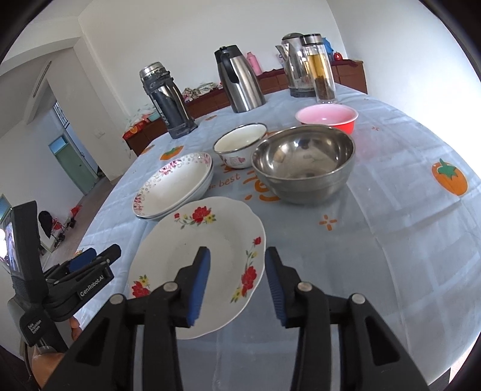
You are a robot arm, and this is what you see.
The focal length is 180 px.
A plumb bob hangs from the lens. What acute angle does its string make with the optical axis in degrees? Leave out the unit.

53

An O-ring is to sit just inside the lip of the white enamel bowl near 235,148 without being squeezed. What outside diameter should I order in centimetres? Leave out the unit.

10.0

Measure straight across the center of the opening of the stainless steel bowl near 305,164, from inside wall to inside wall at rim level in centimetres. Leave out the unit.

11.7

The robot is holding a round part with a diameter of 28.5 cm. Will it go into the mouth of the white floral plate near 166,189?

No

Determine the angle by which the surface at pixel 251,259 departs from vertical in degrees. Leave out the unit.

54

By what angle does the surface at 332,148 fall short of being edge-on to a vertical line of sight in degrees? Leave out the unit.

54

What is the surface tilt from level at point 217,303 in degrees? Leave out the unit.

32

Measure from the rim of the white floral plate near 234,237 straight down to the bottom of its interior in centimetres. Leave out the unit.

2.7

